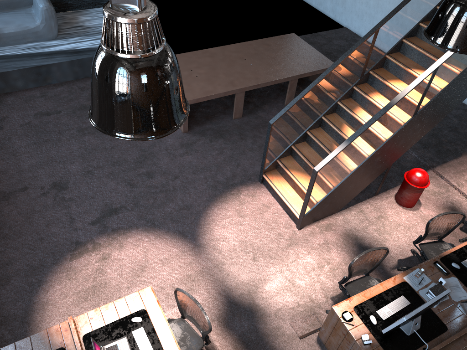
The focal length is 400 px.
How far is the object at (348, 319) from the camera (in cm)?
453.7
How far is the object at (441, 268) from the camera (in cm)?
512.0
